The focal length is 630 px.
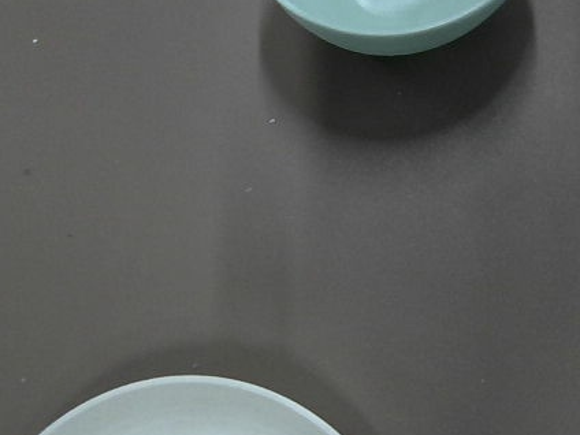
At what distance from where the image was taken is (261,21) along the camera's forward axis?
0.332 metres

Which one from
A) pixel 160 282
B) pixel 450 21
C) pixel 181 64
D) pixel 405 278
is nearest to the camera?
pixel 450 21

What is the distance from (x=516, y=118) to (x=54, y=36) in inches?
9.80

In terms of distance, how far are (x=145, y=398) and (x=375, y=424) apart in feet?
0.331

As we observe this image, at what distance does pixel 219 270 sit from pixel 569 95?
0.184m

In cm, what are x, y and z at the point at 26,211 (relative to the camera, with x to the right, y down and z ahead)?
(-13.4, -0.3, 33.6)

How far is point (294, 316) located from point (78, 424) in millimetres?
105

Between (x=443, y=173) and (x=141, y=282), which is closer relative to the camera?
(x=443, y=173)

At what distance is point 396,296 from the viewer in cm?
28.3

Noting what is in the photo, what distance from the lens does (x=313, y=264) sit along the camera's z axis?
29.6cm

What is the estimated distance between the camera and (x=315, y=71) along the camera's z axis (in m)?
0.318

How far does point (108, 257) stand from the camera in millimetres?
320

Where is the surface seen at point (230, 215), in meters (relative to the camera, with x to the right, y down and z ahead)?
(-0.029, -0.001, 0.311)

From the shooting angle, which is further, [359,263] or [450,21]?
[359,263]

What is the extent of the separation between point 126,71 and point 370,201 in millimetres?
149

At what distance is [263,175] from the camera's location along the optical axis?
1.022 feet

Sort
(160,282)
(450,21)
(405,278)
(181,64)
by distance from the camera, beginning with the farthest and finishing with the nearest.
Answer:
(181,64) → (160,282) → (405,278) → (450,21)

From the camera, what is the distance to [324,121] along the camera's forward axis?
31.1 cm

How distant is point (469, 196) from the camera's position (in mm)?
286

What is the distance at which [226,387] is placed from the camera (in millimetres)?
270

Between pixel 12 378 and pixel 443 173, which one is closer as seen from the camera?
pixel 443 173

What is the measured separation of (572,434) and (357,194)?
0.459 ft

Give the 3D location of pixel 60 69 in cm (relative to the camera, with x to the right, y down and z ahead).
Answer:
(-12.2, -7.9, 35.2)
